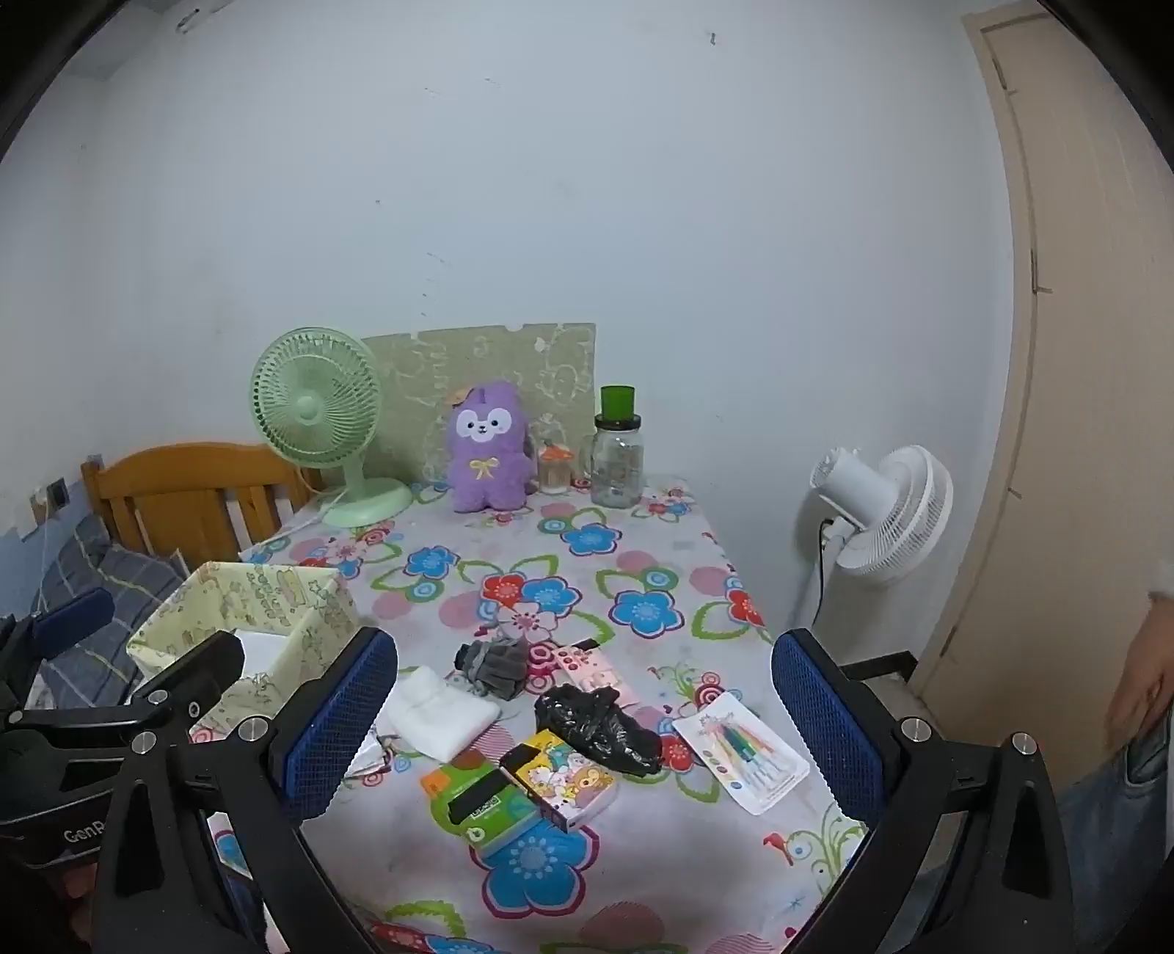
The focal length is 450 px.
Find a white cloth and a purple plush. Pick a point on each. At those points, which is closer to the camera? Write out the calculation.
White cloth: at (430, 713), depth ≈ 31.7 cm
Purple plush: at (491, 468), depth ≈ 68.9 cm
Depths: 31.7 < 68.9
Closer to the camera: white cloth
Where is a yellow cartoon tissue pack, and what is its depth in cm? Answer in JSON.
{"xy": [569, 789], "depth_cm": 26.0}
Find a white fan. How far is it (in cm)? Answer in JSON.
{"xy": [894, 508], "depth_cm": 65.7}
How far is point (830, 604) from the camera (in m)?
1.01
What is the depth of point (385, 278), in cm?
67.1
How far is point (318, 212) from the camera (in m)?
0.60
